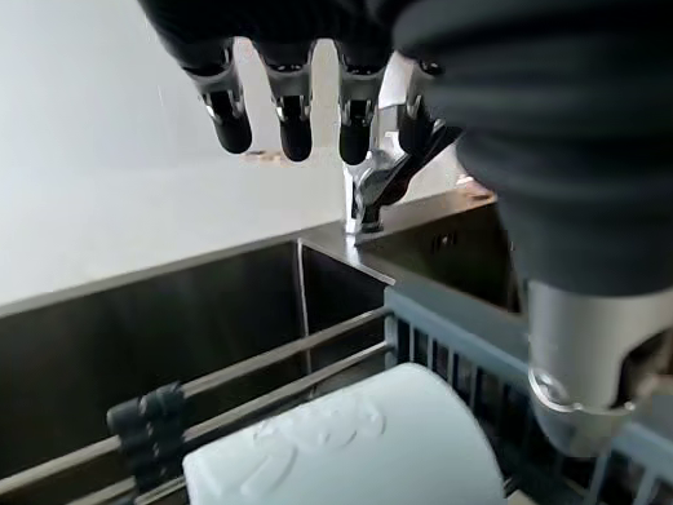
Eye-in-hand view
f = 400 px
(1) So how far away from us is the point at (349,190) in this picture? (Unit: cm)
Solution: about 49.8 cm
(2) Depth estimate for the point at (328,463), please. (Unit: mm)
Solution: about 143 mm
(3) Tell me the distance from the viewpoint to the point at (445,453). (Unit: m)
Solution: about 0.150 m
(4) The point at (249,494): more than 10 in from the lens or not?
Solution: no
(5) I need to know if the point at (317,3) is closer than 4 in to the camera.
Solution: yes
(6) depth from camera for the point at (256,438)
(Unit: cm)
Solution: about 15.3 cm
